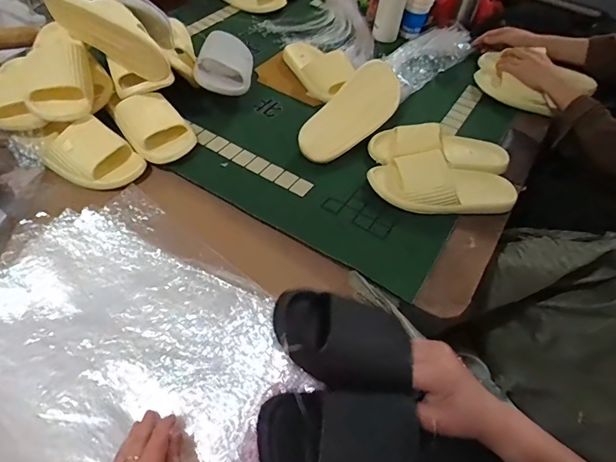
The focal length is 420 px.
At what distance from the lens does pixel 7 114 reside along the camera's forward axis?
2.336ft

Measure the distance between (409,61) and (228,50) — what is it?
44.5cm

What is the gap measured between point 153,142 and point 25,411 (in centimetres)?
45.1

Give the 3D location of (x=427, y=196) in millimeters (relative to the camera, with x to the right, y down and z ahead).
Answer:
(195, -56, 706)

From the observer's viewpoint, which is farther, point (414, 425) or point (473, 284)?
point (473, 284)

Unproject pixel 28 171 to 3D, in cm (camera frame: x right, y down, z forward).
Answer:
(-46.5, -10.0, 68.4)

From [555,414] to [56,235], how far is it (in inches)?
33.20

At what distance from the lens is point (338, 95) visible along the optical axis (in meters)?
0.798

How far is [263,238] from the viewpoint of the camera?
0.659 metres

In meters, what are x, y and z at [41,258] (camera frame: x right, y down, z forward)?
(-0.353, 0.036, 0.546)

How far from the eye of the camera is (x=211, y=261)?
0.565 meters

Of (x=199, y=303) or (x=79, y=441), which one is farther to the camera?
(x=199, y=303)

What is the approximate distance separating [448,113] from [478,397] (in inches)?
26.77

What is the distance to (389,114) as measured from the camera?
806 mm

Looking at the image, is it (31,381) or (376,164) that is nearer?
(31,381)

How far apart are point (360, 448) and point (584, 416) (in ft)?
1.849

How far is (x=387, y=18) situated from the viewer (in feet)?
3.526

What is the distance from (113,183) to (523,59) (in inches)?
34.73

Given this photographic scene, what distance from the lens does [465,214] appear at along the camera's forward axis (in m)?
0.707

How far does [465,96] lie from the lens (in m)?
0.971

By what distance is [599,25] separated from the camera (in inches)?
42.87

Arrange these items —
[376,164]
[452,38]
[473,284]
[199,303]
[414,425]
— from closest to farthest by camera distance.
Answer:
[414,425] → [199,303] → [473,284] → [376,164] → [452,38]

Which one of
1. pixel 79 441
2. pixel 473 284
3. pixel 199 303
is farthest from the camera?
pixel 473 284
